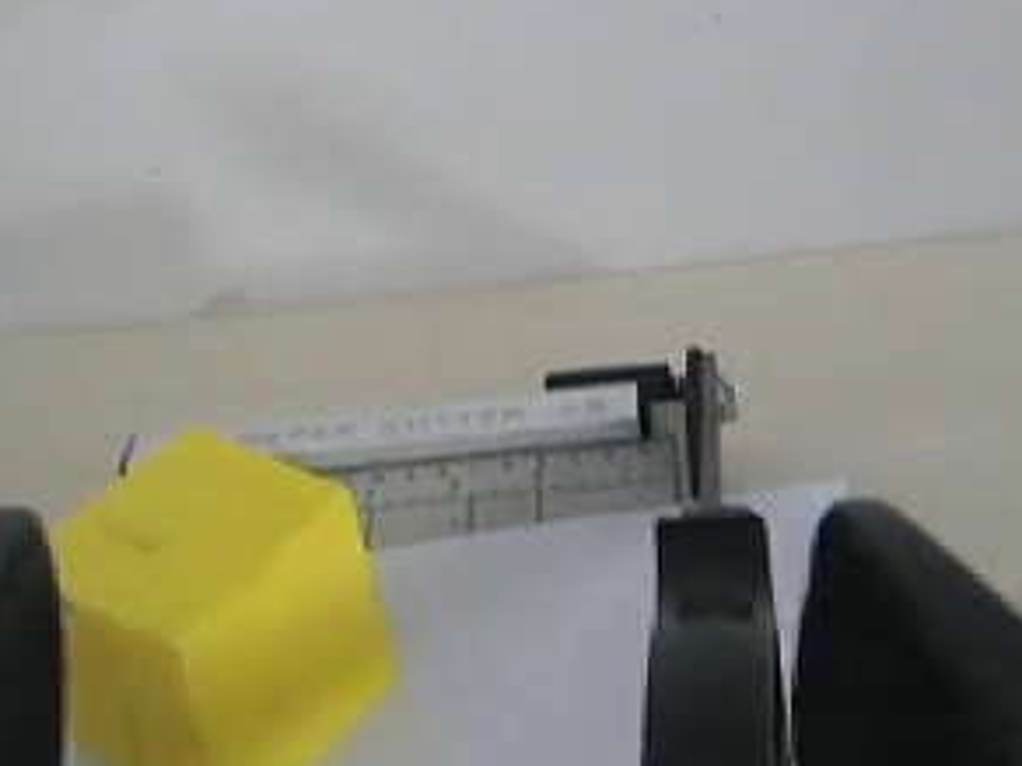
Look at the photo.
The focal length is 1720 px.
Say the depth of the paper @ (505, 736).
Around 422 mm

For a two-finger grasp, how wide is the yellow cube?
Around 85 mm

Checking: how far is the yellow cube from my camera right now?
Around 398 mm

